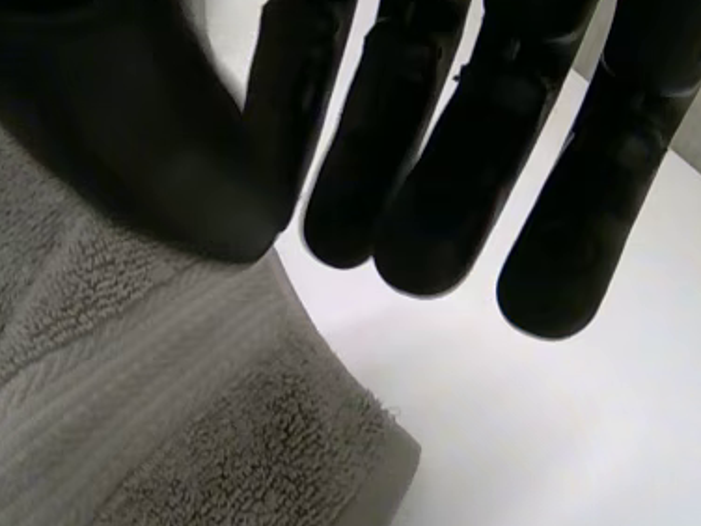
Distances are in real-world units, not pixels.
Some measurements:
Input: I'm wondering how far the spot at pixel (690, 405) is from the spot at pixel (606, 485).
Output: About 0.088 meters apart.
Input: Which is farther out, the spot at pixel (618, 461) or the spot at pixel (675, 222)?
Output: The spot at pixel (675, 222) is the more distant one.
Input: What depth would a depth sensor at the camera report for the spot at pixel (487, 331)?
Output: Somewhere near 0.395 meters.
